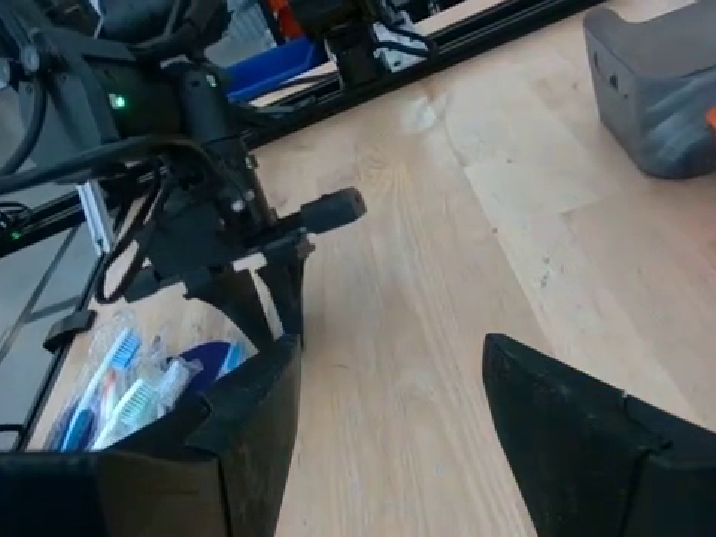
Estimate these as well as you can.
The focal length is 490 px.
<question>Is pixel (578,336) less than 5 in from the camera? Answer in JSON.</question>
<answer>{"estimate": false}</answer>
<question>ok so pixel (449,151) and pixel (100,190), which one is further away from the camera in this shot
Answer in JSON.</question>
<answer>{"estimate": "pixel (100,190)"}</answer>
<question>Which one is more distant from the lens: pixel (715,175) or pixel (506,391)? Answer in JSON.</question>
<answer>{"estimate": "pixel (715,175)"}</answer>
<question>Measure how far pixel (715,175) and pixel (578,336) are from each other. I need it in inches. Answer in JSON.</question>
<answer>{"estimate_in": 6.2}</answer>
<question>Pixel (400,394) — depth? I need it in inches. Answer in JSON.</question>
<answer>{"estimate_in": 11.9}</answer>
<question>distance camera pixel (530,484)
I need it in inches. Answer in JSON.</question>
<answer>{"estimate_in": 3.4}</answer>
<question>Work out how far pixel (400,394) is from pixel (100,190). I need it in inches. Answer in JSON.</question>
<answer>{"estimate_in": 20.1}</answer>
